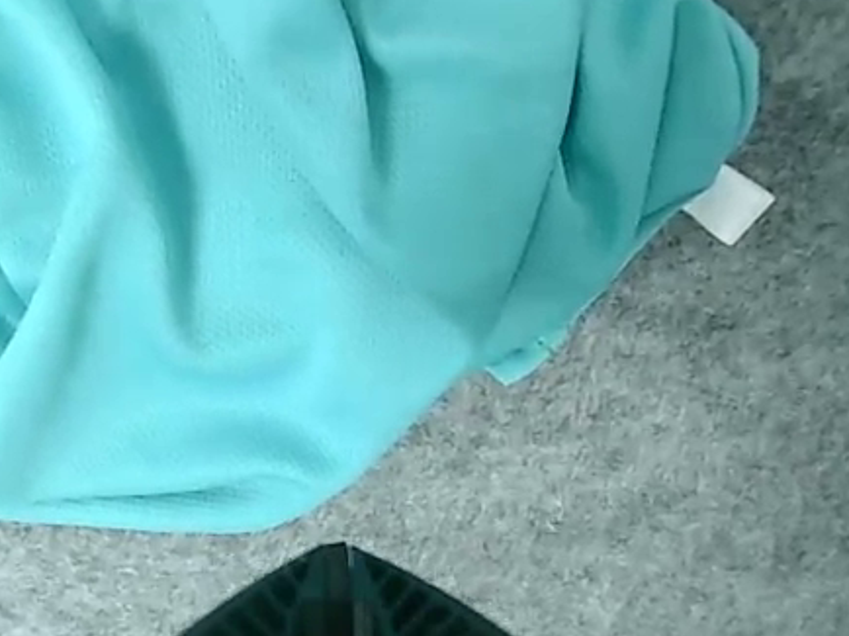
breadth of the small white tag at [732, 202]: 1.1 centimetres
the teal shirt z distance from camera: 15.9 centimetres
